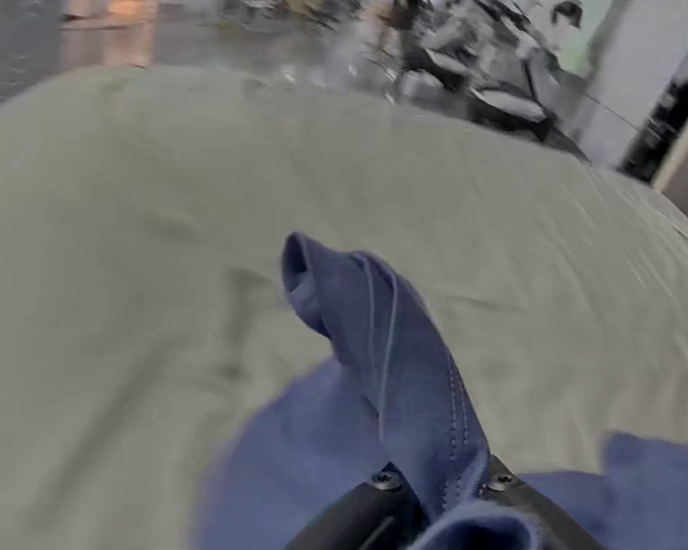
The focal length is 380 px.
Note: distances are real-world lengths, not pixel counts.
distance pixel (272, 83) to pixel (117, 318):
83 cm
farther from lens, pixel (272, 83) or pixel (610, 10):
pixel (610, 10)
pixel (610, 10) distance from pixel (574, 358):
440 cm
